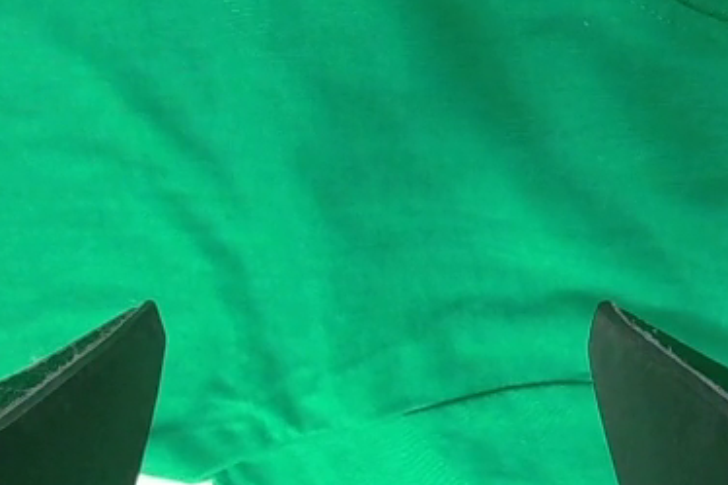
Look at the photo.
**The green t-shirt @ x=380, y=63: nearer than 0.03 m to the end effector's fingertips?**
No.

